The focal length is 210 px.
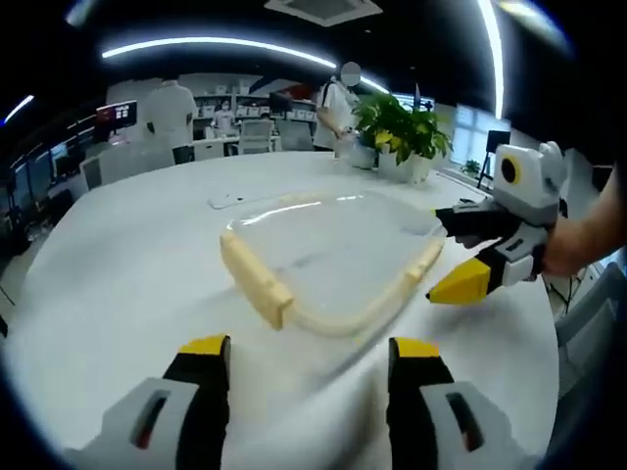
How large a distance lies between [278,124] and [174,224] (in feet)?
9.523

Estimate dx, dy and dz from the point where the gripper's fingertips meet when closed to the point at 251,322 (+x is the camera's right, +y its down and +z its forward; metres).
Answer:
(-0.044, 0.012, 0.024)

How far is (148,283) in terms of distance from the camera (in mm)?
162

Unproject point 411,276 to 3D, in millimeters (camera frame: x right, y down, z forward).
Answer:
(56, 19, 104)

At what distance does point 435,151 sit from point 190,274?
0.792 metres

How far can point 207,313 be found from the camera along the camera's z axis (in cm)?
14.8

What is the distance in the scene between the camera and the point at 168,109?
143.9 centimetres

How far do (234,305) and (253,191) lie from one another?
1.005 feet

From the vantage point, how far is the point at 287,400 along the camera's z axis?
9.8 centimetres

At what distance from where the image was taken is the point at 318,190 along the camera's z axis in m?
0.452

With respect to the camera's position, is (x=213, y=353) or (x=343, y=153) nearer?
(x=213, y=353)

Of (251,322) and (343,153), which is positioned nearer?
(251,322)

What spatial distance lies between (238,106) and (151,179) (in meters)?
5.278

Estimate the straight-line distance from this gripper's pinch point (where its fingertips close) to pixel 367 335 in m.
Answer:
0.057

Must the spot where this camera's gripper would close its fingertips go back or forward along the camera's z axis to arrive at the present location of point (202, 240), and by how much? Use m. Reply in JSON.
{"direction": "forward", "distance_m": 0.115}

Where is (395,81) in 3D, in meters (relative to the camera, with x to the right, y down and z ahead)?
(2.334, -4.437, 4.045)

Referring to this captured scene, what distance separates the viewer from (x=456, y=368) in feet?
0.369

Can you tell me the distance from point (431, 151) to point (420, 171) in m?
0.098

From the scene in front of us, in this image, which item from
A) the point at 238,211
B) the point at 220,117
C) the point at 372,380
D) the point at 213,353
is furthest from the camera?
the point at 220,117

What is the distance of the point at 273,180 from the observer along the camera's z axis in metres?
0.498

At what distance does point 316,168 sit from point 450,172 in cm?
348.6

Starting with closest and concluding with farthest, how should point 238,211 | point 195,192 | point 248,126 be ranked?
1. point 238,211
2. point 195,192
3. point 248,126

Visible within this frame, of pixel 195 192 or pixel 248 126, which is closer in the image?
pixel 195 192

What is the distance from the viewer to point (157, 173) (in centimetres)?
58.7

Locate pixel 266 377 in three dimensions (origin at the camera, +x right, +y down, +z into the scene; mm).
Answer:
(-28, 87, 111)

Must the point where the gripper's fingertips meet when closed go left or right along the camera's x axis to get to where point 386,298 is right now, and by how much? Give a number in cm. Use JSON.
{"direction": "right", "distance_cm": 4.0}

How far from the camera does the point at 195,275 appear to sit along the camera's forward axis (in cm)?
18.4
